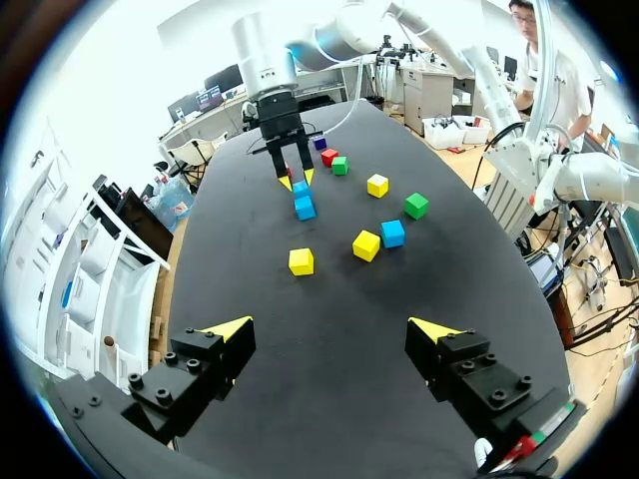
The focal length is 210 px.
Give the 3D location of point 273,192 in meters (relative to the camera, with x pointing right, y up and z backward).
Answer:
(-0.131, 0.123, -0.470)

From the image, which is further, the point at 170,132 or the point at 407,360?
the point at 170,132

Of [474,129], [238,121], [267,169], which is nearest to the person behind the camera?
[267,169]

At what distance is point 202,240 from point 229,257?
0.115 meters

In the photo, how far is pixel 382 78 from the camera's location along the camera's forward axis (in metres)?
2.015

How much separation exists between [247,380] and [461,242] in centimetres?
40.0

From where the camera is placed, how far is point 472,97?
1.469m

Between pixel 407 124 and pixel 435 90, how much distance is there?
1.947 feet

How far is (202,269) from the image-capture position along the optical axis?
0.374m

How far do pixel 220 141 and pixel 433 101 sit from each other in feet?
7.085

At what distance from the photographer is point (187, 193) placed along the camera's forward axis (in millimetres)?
1738

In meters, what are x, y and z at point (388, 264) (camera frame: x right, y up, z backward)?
(0.090, -0.031, -0.311)

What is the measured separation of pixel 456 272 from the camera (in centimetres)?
27.8

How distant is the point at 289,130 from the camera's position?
12.26 inches

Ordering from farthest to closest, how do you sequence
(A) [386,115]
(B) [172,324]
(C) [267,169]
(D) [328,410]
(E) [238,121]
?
1. (E) [238,121]
2. (A) [386,115]
3. (C) [267,169]
4. (B) [172,324]
5. (D) [328,410]

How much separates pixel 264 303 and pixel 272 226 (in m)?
0.161

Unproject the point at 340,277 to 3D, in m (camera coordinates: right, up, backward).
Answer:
(0.017, -0.050, -0.314)

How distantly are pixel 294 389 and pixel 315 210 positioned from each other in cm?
30.7

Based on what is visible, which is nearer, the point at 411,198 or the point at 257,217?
the point at 411,198

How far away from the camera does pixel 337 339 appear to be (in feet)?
0.853

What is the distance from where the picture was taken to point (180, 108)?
5.922 ft

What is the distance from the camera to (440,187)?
0.385 meters

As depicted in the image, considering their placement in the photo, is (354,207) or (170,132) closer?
(354,207)
